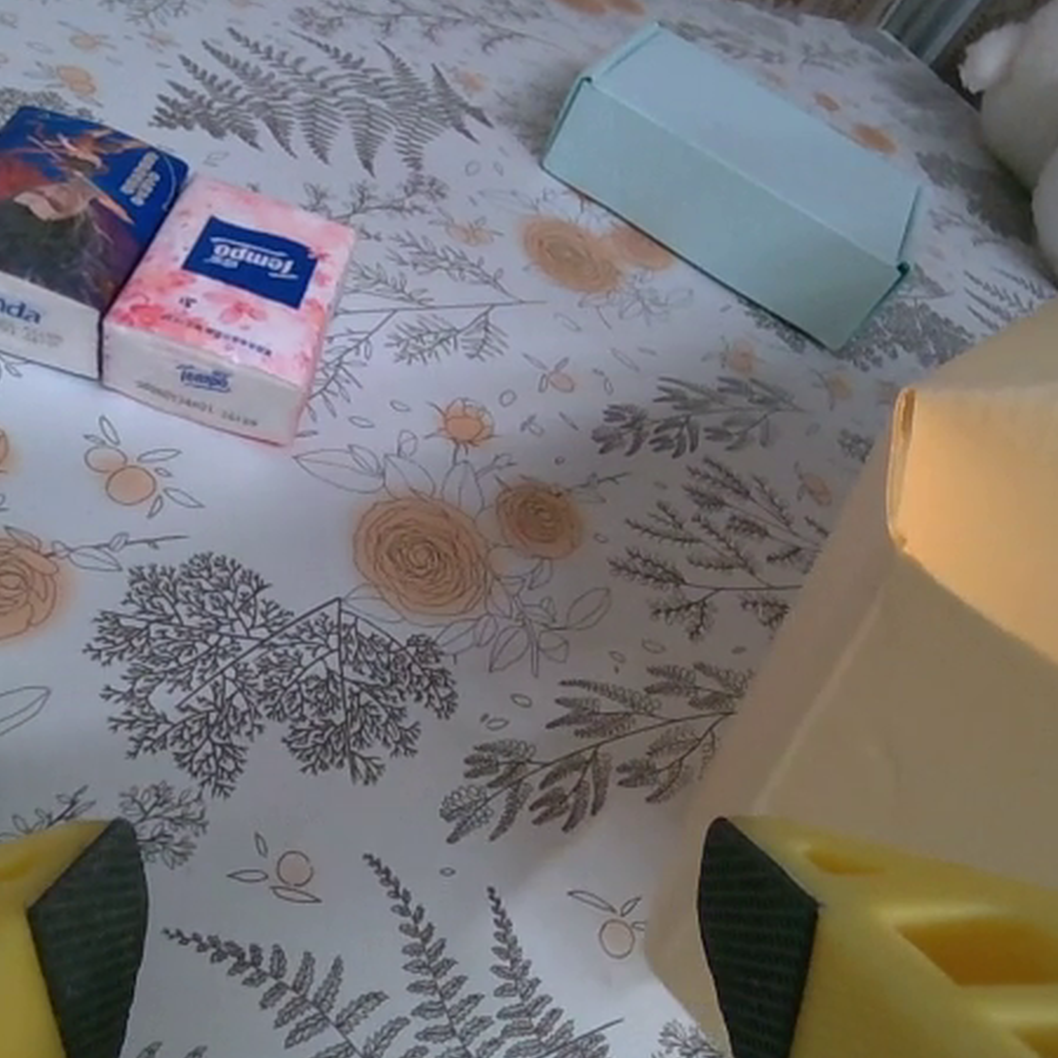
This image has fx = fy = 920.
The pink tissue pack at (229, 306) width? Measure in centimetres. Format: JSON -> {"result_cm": 5.2}
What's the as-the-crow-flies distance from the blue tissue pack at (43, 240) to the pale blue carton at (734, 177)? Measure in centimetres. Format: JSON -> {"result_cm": 26.6}
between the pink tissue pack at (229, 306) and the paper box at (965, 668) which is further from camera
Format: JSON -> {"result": "pink tissue pack"}
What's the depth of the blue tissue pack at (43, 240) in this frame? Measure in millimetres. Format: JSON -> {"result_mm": 230}
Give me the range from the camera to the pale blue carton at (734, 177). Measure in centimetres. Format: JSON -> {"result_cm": 36.2}
